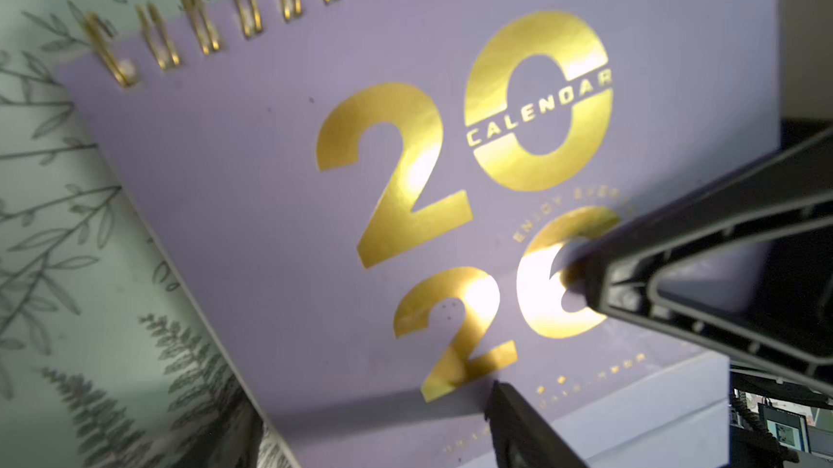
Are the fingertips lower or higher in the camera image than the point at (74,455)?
Higher.

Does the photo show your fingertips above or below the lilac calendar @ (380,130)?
Below.

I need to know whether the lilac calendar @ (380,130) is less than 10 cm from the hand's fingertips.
Yes.

